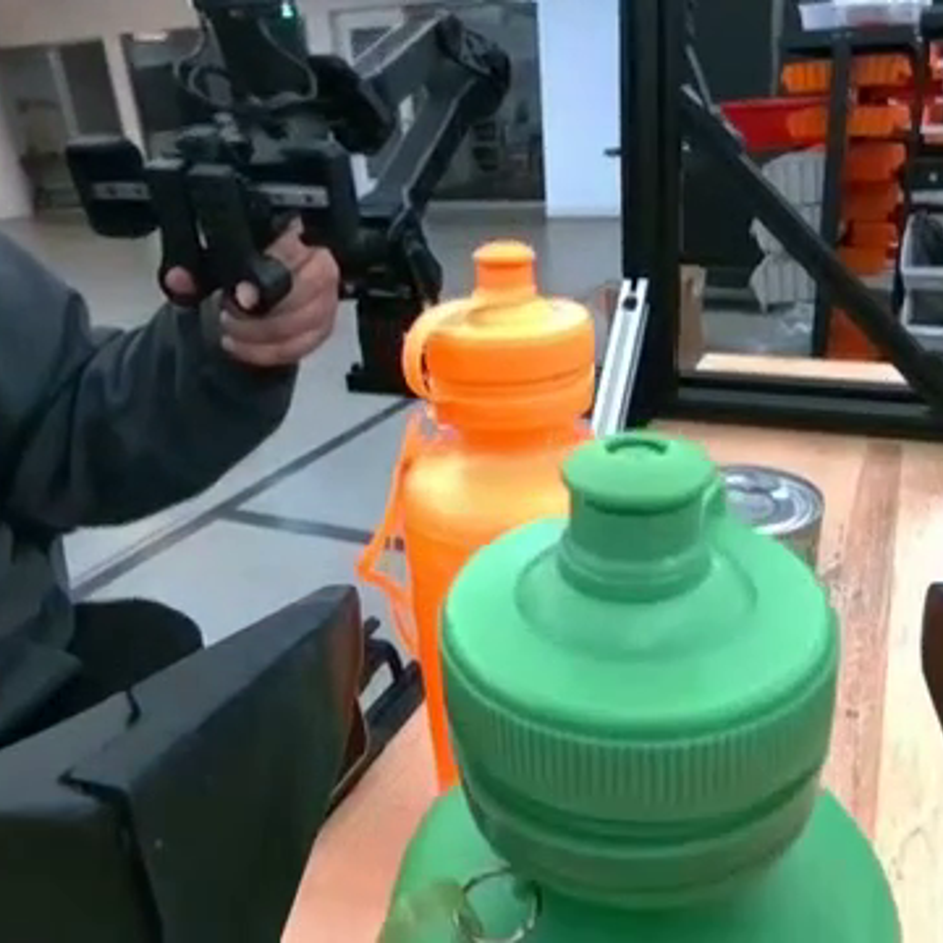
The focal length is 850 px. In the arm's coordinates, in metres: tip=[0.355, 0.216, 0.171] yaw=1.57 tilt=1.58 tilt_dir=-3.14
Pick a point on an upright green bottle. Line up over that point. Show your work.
Upright green bottle: at (629, 653)
Going straight down, the gripper lands at: (640, 622)
Gap right in the picture ≈ -0.002 m
Gap up in the picture ≈ -0.019 m
Picture right, in the arm's axes = (cos(yaw), sin(yaw)) = (cos(1.57), sin(1.57)) = (0.001, 1.000)
Picture up, in the arm's axes = (-sin(yaw), cos(yaw)) = (-1.000, 0.001)
Move = gap right · picture right + gap up · picture up = -0.002 · (0.001, 1.000) + (-0.019) · (-1.000, 0.001) = (0.019, -0.002) m
New position = tip + move = (0.355, 0.216) + (0.019, -0.002) = (0.374, 0.214) m
Length of the move = √(0.019² + (-0.002)²) = 0.019 m
Lined up already (within 0.02 m)? 0.019 < 0.02, so yes
